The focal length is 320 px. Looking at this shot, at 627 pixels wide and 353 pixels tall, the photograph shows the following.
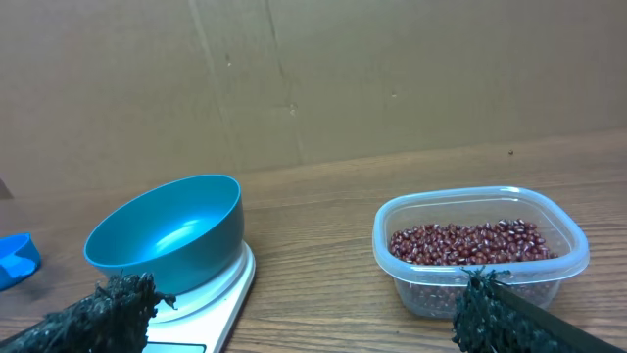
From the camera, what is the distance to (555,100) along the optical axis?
20.63 inches

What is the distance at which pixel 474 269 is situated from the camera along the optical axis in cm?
23.1

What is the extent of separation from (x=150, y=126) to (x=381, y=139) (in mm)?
487

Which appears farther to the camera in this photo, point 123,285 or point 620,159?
point 620,159

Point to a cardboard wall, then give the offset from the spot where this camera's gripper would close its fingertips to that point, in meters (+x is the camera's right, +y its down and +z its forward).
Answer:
(343, 79), offset (0.059, -0.206, 0.475)

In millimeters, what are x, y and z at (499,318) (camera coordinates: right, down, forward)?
(47, 35, 78)

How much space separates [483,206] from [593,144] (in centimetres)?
33.0

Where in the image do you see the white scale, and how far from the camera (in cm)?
(211, 304), 31.8 cm

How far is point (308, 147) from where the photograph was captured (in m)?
0.638

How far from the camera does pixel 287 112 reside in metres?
0.614

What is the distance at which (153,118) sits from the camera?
0.670m

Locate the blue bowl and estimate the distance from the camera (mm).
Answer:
(167, 235), 407 mm

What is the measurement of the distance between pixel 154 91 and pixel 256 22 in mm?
260

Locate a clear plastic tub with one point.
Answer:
[431, 298]

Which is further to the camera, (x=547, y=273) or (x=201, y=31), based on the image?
(x=201, y=31)

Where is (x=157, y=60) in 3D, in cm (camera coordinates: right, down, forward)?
(-29.8, -22.3, 61.3)

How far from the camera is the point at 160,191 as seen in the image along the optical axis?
409mm

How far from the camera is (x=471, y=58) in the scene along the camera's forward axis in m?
0.518

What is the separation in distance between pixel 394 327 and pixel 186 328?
194 mm

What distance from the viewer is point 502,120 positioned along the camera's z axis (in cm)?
55.2

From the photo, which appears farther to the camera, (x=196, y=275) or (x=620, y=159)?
(x=620, y=159)
